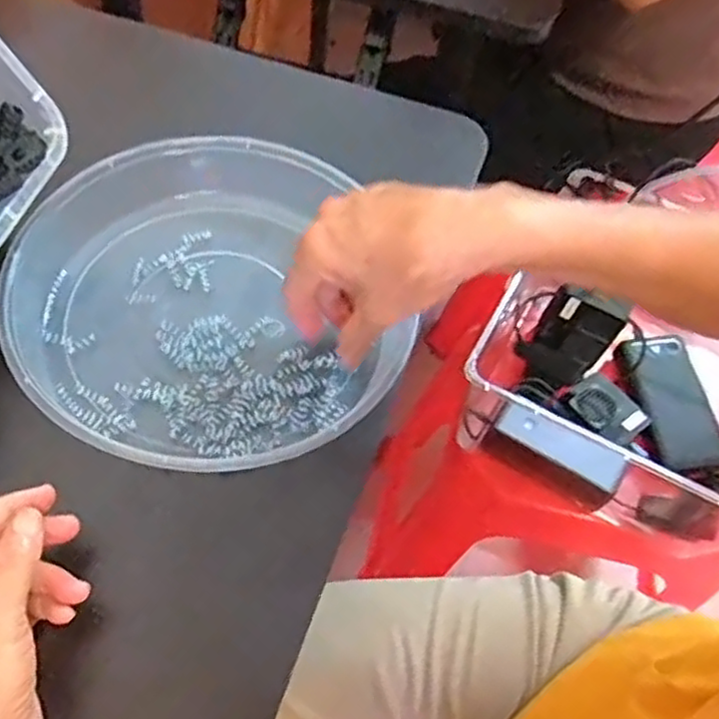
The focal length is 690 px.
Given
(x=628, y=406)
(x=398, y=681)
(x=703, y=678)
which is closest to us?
(x=703, y=678)

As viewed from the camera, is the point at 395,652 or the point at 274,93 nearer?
the point at 395,652

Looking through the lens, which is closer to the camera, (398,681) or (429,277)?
(429,277)

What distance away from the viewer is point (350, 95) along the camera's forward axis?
58.7 cm

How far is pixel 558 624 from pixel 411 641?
106mm

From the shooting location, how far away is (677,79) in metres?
0.843

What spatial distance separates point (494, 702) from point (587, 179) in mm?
539

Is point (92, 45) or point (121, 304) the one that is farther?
point (92, 45)

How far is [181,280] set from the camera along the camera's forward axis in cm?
44.5

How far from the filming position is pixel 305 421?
39.7 cm

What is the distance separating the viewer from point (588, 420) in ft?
2.409

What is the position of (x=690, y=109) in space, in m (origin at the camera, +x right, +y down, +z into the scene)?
(0.366, -0.272, 0.875)

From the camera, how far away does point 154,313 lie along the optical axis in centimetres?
42.6

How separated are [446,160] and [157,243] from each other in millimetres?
244

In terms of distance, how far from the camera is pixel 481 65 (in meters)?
0.899

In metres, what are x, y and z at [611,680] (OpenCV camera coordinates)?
(0.149, 0.192, 0.406)

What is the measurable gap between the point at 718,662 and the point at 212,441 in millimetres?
306

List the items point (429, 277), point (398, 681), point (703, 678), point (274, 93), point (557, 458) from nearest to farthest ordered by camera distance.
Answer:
point (429, 277) → point (703, 678) → point (398, 681) → point (274, 93) → point (557, 458)

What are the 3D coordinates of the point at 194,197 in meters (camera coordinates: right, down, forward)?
(-0.110, -0.104, 0.469)

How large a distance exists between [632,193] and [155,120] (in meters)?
0.475

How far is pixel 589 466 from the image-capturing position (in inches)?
26.51

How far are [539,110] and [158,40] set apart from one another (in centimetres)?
49.0

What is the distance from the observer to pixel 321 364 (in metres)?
0.419
